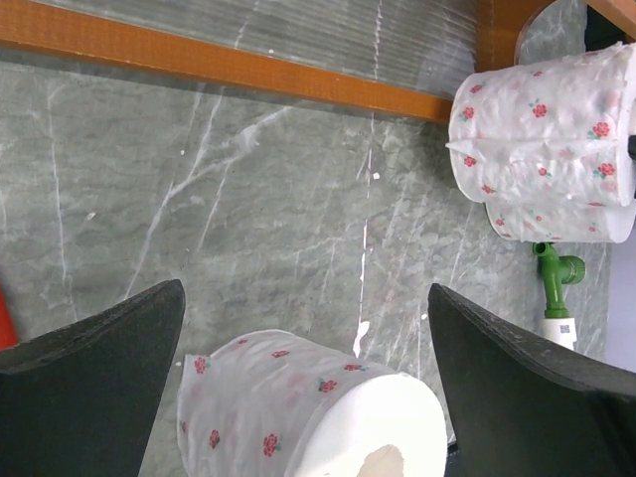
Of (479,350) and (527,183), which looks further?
(527,183)

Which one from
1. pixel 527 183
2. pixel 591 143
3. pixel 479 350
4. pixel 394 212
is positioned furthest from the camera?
pixel 394 212

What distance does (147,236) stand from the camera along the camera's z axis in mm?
243

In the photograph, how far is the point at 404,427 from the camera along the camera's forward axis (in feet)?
0.694

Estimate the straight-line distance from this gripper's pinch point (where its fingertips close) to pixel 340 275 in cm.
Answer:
18.8

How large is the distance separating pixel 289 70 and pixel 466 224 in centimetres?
26.0

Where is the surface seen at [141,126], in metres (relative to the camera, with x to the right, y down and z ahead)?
(-0.098, -0.062, 0.239)

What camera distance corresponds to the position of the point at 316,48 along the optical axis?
0.313 metres

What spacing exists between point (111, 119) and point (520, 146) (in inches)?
10.52

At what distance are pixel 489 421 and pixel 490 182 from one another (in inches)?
10.85

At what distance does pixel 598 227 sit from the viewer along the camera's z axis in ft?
1.263

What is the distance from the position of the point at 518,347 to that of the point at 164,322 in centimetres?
9.9

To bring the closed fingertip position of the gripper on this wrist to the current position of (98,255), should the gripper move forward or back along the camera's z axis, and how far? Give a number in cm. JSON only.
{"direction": "forward", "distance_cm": 7.8}

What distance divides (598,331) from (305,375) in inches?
27.03

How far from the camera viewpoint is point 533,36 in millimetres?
524

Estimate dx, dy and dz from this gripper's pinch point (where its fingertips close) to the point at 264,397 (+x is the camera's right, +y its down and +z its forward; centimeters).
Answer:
(-2.1, 5.9, 5.9)

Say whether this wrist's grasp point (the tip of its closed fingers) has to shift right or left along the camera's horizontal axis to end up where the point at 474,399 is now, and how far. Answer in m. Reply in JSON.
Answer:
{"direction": "right", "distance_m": 0.043}

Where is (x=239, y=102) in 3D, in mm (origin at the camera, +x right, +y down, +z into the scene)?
(-50, -87, 277)

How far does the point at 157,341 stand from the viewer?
125 millimetres

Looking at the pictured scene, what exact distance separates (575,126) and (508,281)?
26.0 centimetres

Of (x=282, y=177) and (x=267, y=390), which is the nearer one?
(x=267, y=390)

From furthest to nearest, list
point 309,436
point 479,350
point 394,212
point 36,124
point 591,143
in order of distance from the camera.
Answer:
point 394,212 > point 591,143 > point 36,124 > point 309,436 > point 479,350

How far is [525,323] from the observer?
1.749ft

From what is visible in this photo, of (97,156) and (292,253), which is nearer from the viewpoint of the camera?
(97,156)

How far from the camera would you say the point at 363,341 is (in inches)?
13.93

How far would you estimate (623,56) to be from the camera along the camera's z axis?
272mm

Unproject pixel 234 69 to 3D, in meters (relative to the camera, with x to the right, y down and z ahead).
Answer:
(-0.048, -0.098, 0.248)
